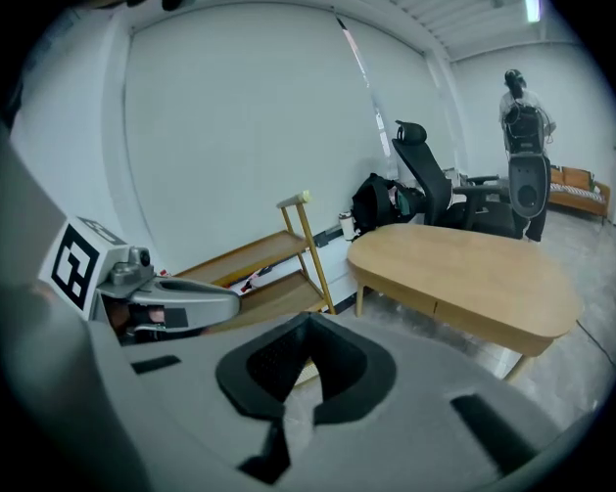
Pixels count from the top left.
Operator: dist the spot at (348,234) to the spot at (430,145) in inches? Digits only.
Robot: 65.7
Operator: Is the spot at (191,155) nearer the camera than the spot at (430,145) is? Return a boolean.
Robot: True
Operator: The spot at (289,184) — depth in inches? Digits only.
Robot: 32.3
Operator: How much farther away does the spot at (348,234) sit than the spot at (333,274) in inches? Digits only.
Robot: 6.3
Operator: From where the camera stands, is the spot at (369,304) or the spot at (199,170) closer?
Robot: spot at (199,170)
